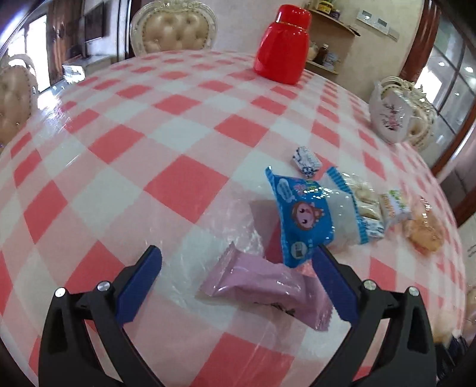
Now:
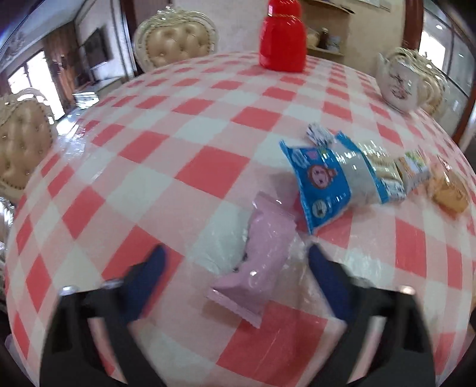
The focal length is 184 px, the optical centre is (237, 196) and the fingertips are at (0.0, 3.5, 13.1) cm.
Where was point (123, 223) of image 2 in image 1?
[85, 234]
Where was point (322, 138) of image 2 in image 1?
[309, 165]
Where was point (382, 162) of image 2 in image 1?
[365, 198]
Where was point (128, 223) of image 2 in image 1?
[90, 236]
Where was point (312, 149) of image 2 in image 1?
[300, 182]
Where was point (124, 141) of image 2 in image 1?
[97, 132]
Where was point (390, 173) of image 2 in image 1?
[372, 211]
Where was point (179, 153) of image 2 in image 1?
[152, 159]
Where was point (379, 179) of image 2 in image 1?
[361, 218]
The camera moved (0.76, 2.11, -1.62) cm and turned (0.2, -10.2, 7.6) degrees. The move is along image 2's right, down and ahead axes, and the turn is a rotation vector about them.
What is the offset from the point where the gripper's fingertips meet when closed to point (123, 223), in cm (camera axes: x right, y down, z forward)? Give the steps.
In image 1: (85, 234)
Lens distortion: too large to triangulate
Estimated depth ~ 14.2 cm
Right of the camera ~ -10.4 cm
Down from the camera ~ 2.4 cm
Offset = (right, down, depth) - fingertips = (-10.4, 2.4, 14.2) - (0.0, 3.5, 13.1) = (-10.4, -1.1, 1.1) cm
If I closed now, would that point be between the fingertips? no
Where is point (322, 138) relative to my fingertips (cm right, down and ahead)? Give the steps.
In image 1: (309, 165)
Lens distortion: too large to triangulate
Estimated depth ~ 18.8 cm
Right of the camera ~ 9.8 cm
Down from the camera ~ -6.6 cm
Offset = (right, down, depth) - fingertips = (9.8, -6.6, 18.8) - (0.0, 3.5, 13.1) = (9.8, -10.1, 5.7) cm
If I closed now, would that point be between the fingertips? no
